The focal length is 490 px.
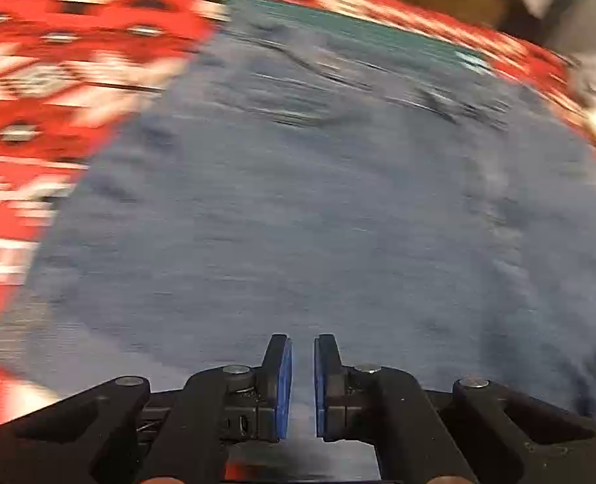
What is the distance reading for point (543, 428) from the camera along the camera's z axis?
0.081 meters

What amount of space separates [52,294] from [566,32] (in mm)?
1632

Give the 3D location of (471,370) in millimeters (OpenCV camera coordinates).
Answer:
(93, 69, 245)

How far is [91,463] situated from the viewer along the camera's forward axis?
63 millimetres

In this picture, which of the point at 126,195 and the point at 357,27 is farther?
the point at 357,27

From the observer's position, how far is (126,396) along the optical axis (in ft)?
0.297

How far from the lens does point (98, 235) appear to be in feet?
0.740

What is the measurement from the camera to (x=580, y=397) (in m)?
0.249

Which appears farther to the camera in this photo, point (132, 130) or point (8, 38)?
point (8, 38)

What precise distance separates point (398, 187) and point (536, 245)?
110mm

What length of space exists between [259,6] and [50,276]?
0.326m

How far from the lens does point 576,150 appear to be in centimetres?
41.2

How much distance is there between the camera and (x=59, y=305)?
0.653ft

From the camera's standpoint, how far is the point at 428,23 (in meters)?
0.519

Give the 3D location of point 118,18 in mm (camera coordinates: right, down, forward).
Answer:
(-146, -180, 347)

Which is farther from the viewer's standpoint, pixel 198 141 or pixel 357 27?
pixel 357 27

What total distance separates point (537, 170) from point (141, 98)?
31.1cm

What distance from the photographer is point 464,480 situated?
0.203 feet

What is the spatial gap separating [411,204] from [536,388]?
0.135m

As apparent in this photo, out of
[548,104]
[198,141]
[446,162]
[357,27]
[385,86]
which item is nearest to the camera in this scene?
[198,141]

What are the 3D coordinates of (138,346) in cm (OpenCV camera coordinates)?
(-7.0, 4.6, 20.3)

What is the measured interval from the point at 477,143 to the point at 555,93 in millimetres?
280

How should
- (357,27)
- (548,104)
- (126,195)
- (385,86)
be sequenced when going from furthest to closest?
1. (548,104)
2. (357,27)
3. (385,86)
4. (126,195)
